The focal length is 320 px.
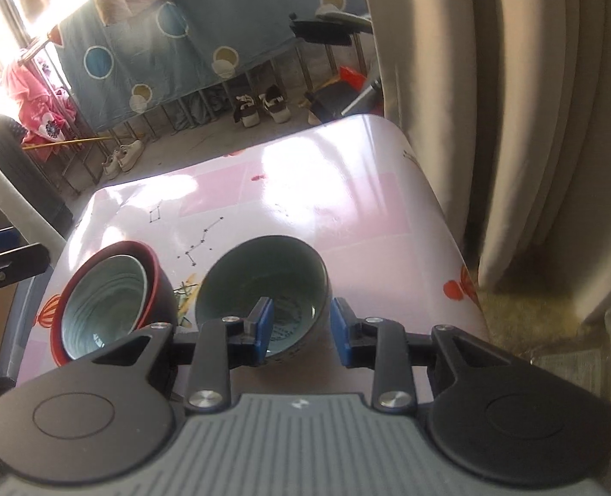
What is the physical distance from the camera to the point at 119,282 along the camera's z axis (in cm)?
32.0

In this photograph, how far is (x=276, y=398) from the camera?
58 mm

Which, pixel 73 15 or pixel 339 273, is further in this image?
pixel 73 15

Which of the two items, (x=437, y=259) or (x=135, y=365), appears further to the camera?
(x=437, y=259)

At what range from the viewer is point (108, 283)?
317mm

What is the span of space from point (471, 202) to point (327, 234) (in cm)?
50.6

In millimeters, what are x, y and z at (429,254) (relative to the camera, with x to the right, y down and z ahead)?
(125, 8, 308)

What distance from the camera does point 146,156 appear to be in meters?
1.783

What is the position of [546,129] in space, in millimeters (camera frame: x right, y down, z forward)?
(403, -192, 397)

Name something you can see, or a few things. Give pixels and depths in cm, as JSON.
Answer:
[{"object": "single bowl", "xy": [252, 276], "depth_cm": 26.8}, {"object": "table", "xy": [338, 208], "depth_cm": 37.5}, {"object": "curtain", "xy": [531, 118], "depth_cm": 39.4}]

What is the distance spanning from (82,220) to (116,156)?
1514mm

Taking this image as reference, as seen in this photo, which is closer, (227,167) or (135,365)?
(135,365)

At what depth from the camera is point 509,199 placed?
1.804 feet

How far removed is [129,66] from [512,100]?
1.885m

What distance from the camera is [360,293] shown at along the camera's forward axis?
30.4 centimetres

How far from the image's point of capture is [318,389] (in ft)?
0.837

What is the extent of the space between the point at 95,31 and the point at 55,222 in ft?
3.732

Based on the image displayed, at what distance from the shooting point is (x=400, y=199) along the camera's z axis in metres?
0.360
